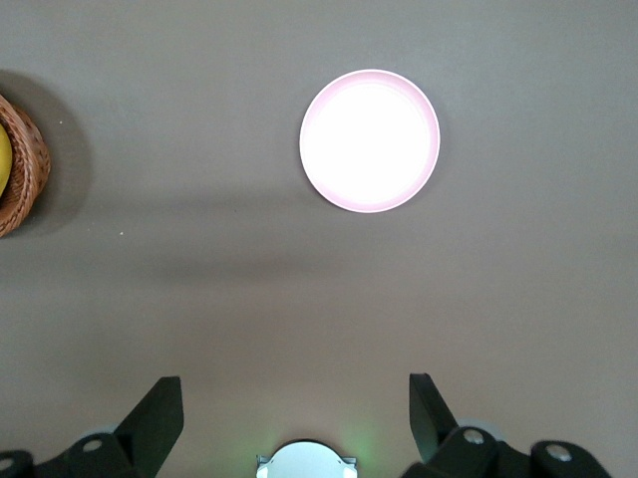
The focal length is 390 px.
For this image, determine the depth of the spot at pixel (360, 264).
Approx. 611 mm.

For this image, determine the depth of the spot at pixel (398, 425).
Approx. 686 mm.

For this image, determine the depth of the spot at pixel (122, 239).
Approx. 617 mm.

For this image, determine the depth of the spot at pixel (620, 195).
Approx. 567 mm.

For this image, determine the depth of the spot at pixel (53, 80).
Approx. 558 mm.

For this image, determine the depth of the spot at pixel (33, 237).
Approx. 622 mm.

